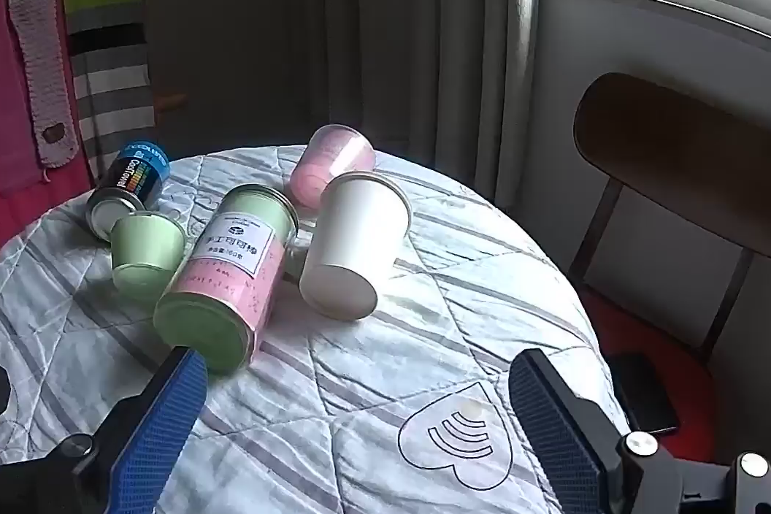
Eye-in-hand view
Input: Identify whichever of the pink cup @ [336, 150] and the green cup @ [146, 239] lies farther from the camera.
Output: The more distant is the pink cup.
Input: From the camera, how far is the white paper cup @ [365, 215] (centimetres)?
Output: Roughly 30.5 cm from the viewpoint.
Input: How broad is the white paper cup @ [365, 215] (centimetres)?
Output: About 5.7 cm, judging by the image.
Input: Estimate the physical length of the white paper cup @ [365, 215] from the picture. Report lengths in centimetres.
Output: Looks like 10.7 cm.
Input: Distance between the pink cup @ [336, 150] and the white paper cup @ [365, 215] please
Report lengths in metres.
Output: Somewhere around 0.123 m.
